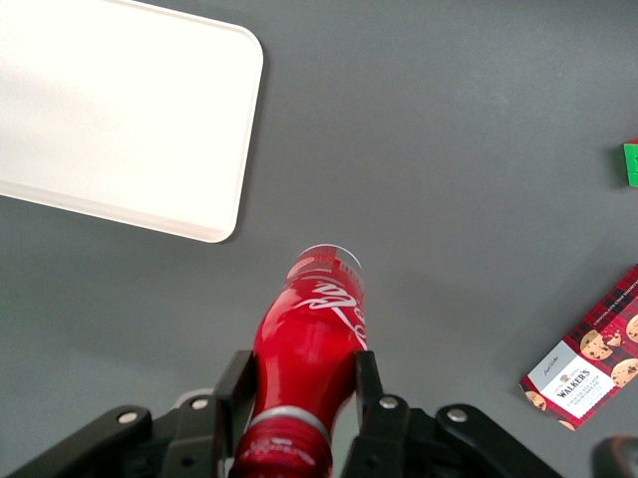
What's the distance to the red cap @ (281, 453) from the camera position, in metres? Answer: I'd estimate 0.109 metres.
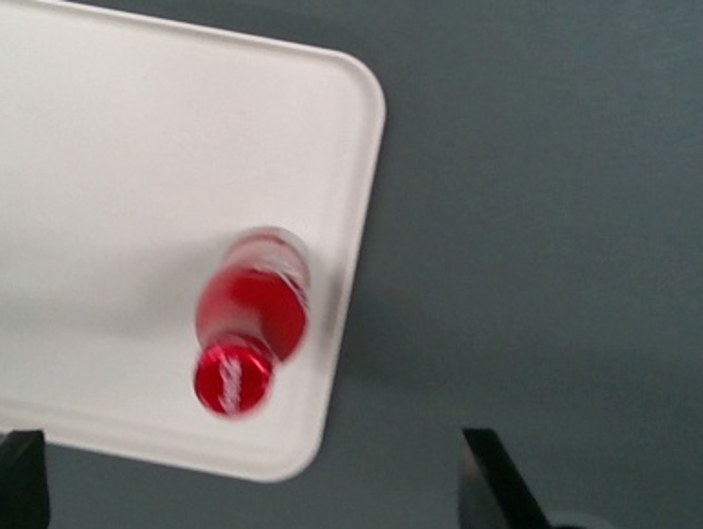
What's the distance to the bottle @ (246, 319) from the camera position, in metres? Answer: I'd estimate 0.284 metres.
